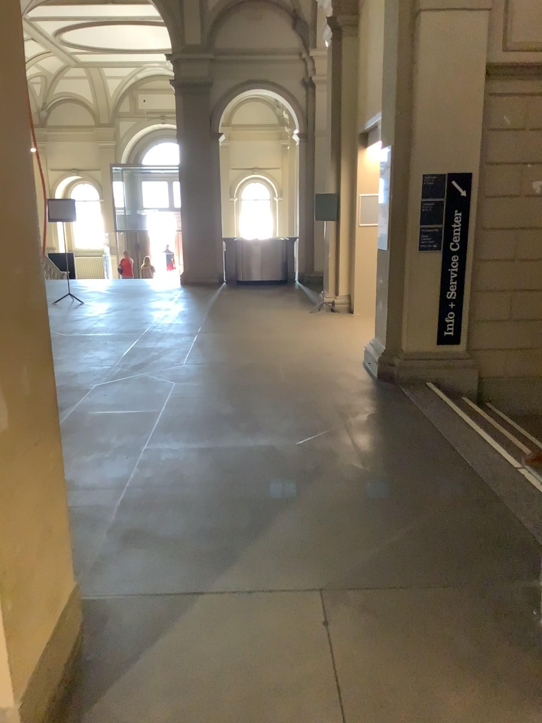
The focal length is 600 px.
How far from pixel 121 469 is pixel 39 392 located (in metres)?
1.94

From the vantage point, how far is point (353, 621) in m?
2.29

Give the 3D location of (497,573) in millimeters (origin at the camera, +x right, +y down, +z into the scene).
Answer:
(975, 943, 2580)

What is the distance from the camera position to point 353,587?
2.49 meters

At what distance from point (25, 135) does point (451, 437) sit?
10.9ft

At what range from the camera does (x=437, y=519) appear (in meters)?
3.02

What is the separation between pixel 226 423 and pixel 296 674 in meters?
2.50

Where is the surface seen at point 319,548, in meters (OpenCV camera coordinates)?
(0.23, 0.90, 2.78)

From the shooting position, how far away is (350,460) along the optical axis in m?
3.75

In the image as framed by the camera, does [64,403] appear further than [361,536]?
Yes

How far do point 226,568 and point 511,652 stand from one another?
1.17 metres

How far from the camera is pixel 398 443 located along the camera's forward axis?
4.01m

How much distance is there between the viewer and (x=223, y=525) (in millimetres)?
2998

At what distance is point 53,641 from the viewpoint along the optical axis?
6.29 ft

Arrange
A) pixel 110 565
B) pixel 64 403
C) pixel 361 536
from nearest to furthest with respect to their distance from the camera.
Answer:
pixel 110 565, pixel 361 536, pixel 64 403

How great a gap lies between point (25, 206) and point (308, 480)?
230cm

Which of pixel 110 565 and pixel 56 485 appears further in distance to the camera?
pixel 110 565

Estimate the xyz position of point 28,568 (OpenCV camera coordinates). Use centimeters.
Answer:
(-69, 61, 172)

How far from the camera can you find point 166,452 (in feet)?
12.9

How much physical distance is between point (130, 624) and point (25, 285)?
136 cm

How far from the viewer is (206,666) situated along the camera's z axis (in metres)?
2.06

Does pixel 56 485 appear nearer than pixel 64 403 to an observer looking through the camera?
Yes

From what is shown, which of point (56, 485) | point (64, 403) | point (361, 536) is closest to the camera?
point (56, 485)
